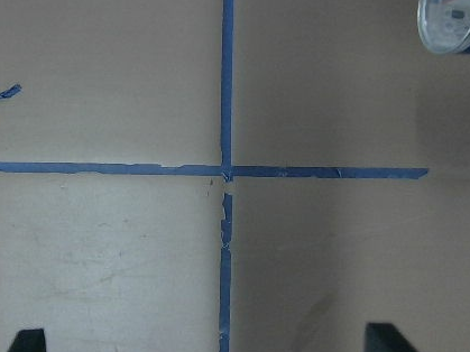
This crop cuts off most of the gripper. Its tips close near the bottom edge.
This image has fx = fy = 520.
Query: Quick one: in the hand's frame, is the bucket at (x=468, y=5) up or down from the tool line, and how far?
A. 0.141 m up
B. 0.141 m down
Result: A. 0.141 m up
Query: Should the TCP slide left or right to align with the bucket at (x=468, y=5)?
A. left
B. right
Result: B. right
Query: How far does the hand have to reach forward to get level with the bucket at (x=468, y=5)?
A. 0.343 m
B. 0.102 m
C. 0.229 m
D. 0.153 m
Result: C. 0.229 m
